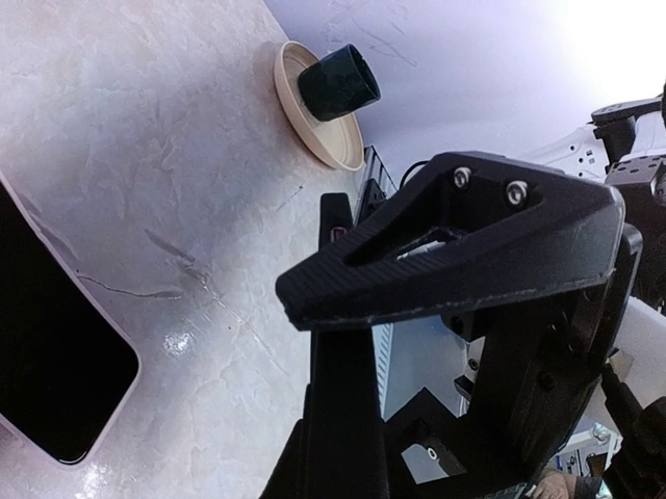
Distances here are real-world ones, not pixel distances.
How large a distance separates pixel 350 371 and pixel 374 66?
62.6cm

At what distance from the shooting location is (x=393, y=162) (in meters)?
0.701

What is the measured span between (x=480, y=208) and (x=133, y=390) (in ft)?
0.594

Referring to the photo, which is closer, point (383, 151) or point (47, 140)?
point (47, 140)

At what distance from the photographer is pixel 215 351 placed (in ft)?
0.731

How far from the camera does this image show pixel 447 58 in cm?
55.6

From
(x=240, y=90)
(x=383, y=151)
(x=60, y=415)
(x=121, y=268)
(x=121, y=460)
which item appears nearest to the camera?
(x=60, y=415)

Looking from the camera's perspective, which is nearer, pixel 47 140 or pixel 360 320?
pixel 360 320

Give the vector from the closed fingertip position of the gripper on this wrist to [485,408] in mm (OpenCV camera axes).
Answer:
(60, 13, 37)

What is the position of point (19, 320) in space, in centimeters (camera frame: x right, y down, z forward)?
(-13.3, 3.0, 11.3)

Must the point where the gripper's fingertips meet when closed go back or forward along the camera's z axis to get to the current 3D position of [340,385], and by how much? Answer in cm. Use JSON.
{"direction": "back", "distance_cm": 3.1}

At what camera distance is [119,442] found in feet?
0.471

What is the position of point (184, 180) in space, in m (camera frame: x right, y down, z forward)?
(-0.106, -0.050, 0.244)

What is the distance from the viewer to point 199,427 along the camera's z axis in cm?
19.0

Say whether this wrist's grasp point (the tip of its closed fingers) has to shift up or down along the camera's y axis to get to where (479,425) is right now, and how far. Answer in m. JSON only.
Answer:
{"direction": "down", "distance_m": 0.021}

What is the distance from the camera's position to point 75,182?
0.544 ft

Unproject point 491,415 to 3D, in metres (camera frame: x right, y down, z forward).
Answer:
(0.062, 0.066, 0.127)

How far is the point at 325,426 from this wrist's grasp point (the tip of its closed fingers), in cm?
4.0

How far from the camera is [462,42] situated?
531 mm

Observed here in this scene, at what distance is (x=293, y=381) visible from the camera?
282 millimetres

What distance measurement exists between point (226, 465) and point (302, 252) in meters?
0.210

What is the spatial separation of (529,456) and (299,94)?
46.8 cm

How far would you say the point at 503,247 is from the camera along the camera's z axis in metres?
0.068

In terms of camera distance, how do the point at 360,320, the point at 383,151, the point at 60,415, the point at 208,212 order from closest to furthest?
the point at 360,320
the point at 60,415
the point at 208,212
the point at 383,151

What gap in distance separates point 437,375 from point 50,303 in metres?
0.601

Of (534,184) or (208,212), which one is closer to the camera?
(534,184)

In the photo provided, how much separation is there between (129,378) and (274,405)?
12.4 centimetres
